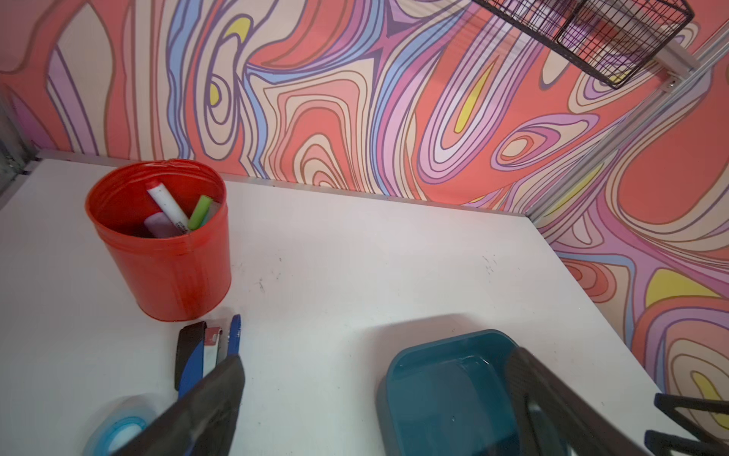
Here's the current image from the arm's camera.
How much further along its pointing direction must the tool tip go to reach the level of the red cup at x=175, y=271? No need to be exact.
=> 14 cm.
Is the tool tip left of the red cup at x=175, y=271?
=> Nope.
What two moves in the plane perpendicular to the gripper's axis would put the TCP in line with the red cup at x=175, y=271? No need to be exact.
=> Left by 18 cm; down by 6 cm.
